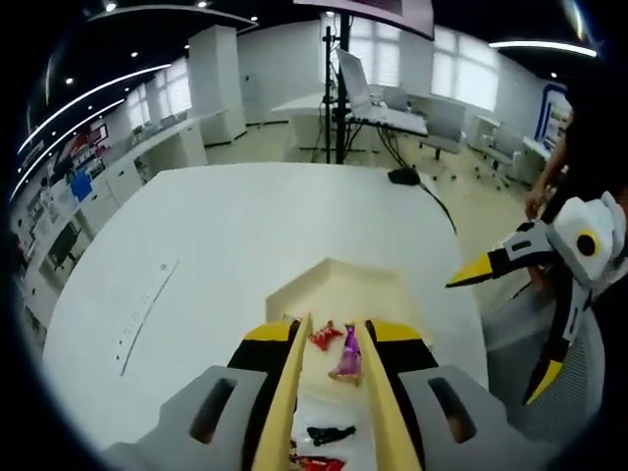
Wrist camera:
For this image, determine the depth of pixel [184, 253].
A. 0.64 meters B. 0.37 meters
B
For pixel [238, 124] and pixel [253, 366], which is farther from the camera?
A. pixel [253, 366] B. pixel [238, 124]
B
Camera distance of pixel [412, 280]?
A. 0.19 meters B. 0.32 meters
B
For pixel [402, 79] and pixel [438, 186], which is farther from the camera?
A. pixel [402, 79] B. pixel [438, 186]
A
